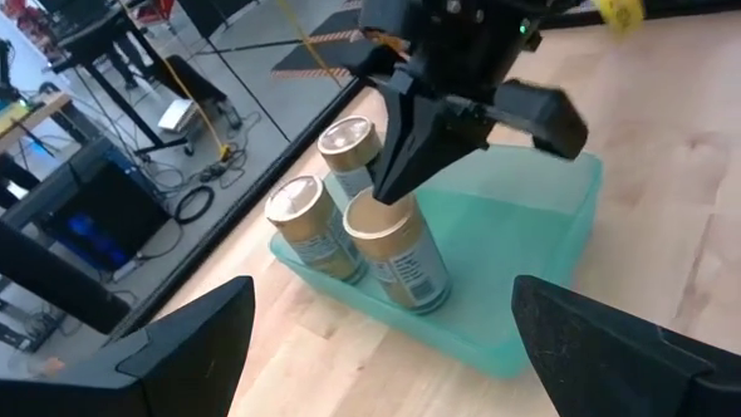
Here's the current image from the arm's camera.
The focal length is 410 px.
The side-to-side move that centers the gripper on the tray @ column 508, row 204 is 15.4 centimeters right.
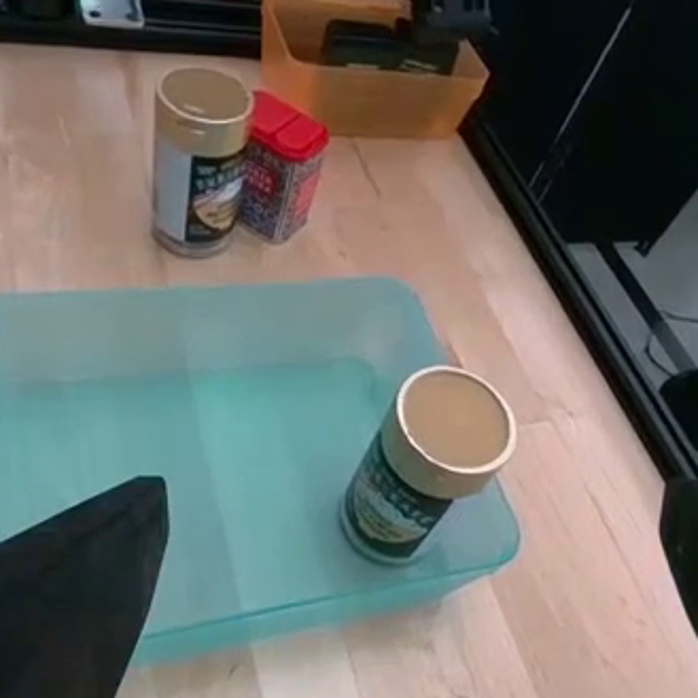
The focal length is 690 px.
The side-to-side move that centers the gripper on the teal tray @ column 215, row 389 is 9.4 centimeters left.
